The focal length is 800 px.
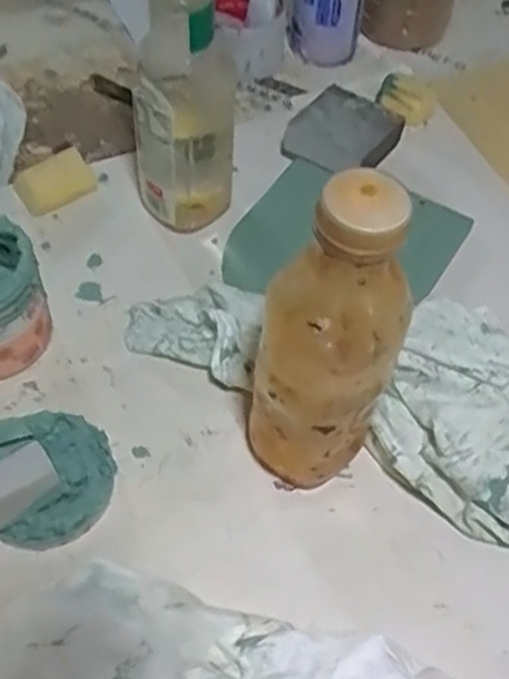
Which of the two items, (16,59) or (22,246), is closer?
(22,246)

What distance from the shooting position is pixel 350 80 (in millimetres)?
706

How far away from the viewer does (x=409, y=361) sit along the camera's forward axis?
1.597 ft

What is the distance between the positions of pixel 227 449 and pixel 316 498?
6.3 centimetres

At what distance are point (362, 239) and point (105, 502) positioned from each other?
0.238 meters

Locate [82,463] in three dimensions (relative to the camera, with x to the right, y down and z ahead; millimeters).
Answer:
(-101, 73, 468)

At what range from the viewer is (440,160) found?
65.9 cm

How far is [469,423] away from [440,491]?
0.044 m

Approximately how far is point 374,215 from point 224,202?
0.296 metres

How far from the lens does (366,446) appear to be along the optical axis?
19.21 inches

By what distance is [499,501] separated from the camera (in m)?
0.444

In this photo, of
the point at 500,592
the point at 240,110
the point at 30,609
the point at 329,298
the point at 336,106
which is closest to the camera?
the point at 329,298

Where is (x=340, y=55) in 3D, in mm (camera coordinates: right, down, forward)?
(80, -265, 755)

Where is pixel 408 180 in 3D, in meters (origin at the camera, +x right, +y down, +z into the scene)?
(0.123, -0.126, 0.643)

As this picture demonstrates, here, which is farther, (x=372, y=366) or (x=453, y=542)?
(x=453, y=542)

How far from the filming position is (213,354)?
51.2 centimetres

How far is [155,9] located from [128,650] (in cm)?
36.8

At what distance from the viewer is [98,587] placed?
0.401 m

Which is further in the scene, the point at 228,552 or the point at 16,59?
the point at 16,59

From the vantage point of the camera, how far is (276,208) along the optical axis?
605 millimetres

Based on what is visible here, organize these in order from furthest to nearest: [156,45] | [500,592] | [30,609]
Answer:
[156,45] > [500,592] > [30,609]

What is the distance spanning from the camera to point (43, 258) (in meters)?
0.572

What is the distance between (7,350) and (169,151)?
16.8cm
